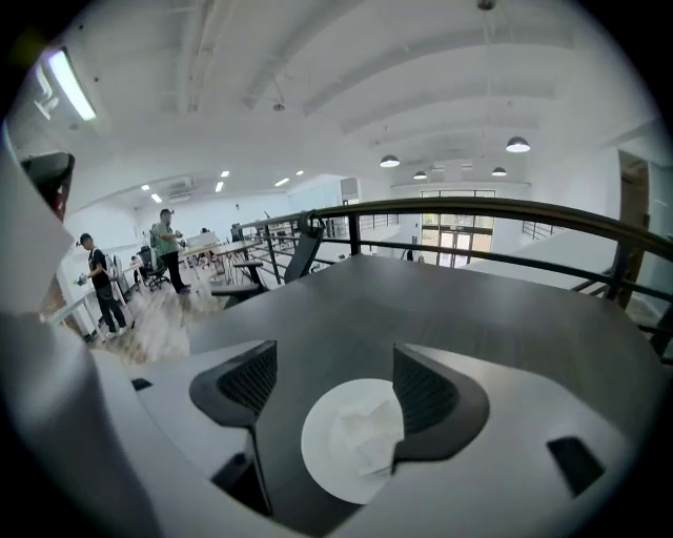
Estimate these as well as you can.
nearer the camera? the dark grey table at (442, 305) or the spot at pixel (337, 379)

the spot at pixel (337, 379)

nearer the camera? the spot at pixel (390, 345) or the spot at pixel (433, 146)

the spot at pixel (390, 345)

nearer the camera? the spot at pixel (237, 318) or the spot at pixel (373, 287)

the spot at pixel (237, 318)

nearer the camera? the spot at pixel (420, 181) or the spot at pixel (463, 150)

the spot at pixel (463, 150)

